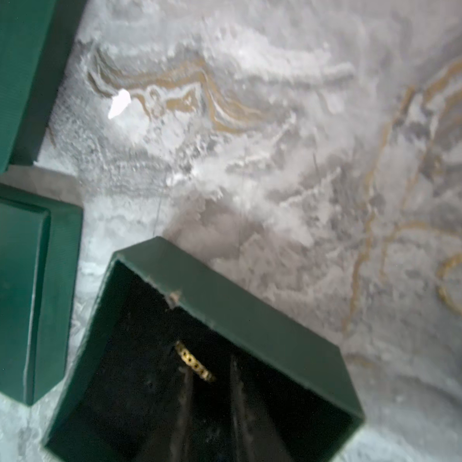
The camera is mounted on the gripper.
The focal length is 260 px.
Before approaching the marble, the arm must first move four centimetres to the right and seven centimetres up.
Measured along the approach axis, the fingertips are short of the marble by three centimetres.
